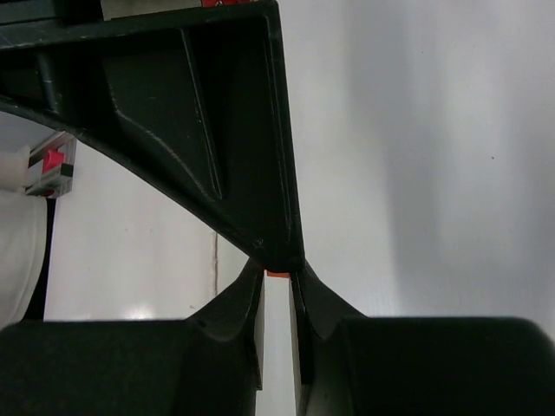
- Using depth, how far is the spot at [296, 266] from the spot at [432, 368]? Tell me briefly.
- Approximately 3.4 inches.
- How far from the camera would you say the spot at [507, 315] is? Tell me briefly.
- Roughly 9.3 inches from the viewpoint.
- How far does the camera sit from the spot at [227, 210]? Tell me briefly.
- Around 4.4 inches.
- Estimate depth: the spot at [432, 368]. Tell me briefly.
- Close to 1.2 inches.
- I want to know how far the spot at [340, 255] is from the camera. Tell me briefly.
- Close to 12.9 inches.
